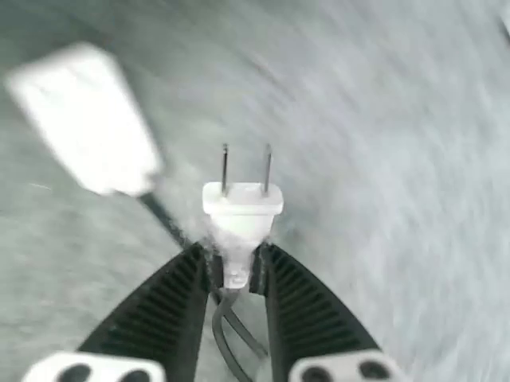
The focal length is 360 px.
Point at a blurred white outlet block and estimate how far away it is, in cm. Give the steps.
Location: (84, 119)
Edge pixels: (51, 54), (120, 192)
Size in pixels = sqrt((120 - 51)**2 + (192 - 54)**2) = 154 px
True size ~ 6.1 cm
Depth = focal length * true size / size in pixels = 360 * 6.1 / 154 = 14.3 cm
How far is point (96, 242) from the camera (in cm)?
16.9
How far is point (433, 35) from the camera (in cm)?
19.2
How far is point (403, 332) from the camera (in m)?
0.25
